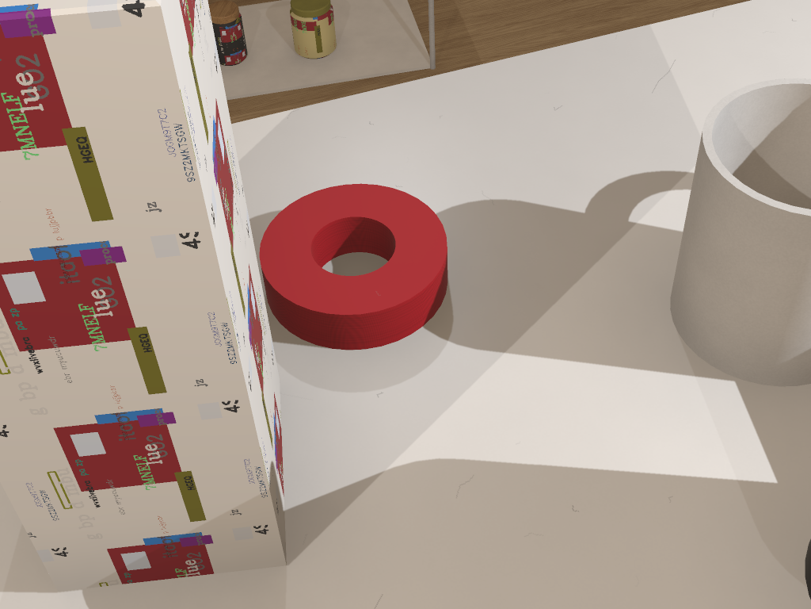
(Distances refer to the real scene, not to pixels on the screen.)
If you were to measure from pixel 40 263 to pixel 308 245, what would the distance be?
0.181m

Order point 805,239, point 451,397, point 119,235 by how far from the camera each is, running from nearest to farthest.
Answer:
point 119,235 → point 805,239 → point 451,397

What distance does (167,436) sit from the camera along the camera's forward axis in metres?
0.300

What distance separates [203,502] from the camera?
32.4 centimetres

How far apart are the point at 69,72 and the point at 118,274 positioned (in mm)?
55

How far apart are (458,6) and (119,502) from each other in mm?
2051

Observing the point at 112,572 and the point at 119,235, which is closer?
the point at 119,235

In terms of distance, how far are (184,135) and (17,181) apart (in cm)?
3.7

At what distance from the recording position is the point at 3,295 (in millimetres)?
257

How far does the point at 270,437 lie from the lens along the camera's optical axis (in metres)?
0.343

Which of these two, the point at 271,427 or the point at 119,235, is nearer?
the point at 119,235

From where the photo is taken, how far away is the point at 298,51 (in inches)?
84.08

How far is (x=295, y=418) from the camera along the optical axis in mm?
394

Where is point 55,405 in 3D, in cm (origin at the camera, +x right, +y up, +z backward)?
(-8.9, -2.6, -28.6)

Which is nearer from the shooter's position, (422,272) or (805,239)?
(805,239)

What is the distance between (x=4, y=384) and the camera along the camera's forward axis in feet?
0.914

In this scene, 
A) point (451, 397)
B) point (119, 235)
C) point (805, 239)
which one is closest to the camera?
point (119, 235)

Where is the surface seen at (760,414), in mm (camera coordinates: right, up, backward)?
(122, -38, -387)

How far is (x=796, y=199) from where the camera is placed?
1.370 feet

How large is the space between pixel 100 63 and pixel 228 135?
0.312ft

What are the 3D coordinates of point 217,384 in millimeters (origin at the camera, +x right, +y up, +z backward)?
(-48, -20, -287)

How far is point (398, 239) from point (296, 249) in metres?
0.039

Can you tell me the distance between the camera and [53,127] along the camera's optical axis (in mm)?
225
